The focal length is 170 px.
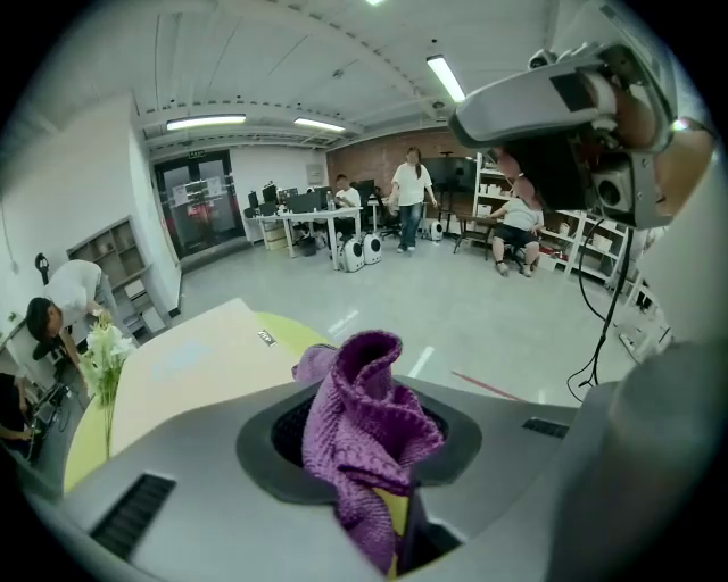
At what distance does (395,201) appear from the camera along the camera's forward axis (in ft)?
10.094

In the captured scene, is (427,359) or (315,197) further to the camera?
(315,197)

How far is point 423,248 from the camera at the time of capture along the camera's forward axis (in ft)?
9.481

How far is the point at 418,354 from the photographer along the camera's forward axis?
1.066m

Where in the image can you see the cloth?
(365, 420)

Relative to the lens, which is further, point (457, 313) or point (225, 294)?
point (225, 294)

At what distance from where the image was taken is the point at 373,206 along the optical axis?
3966 millimetres

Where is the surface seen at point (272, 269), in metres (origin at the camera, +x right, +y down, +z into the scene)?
(-1.374, -0.330, 2.494)

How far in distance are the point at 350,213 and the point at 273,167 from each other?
367.5 cm

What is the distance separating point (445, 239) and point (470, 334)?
283.2 cm

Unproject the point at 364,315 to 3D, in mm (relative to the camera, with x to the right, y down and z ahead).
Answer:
(35, 211, 1460)

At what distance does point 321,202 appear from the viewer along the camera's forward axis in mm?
1930

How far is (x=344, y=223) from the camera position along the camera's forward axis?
2.460 m

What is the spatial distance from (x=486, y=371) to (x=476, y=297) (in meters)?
0.904

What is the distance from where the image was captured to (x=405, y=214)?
2500mm

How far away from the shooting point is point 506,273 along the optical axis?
1914 millimetres

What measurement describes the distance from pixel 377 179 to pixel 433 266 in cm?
338.5

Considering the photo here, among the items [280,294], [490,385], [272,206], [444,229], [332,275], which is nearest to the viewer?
[490,385]
